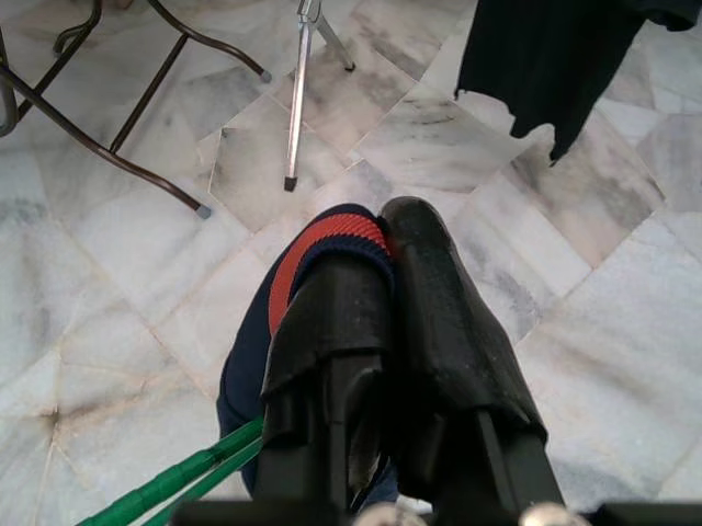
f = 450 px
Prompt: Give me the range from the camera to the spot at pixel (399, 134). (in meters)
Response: Roughly 1.132 m.

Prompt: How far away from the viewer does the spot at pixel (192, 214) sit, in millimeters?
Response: Roughly 1017 mm.

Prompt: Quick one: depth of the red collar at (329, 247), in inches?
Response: Roughly 2.7 in.

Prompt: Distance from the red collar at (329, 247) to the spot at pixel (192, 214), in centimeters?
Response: Roughly 102.0 cm.

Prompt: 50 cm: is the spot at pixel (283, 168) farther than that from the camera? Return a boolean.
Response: True

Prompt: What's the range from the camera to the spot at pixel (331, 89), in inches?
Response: Roughly 47.9 in.

